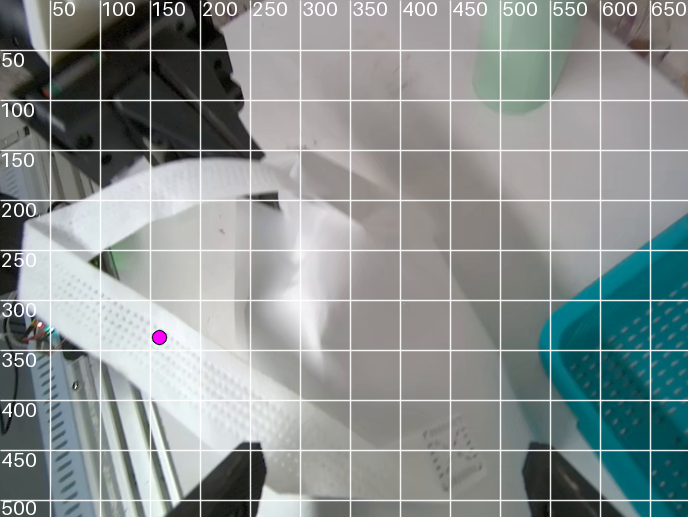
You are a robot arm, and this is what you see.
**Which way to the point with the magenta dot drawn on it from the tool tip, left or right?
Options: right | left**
left

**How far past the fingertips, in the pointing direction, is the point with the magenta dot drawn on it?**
2.7 cm

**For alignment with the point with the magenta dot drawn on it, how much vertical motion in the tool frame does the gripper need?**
up: 2.0 cm

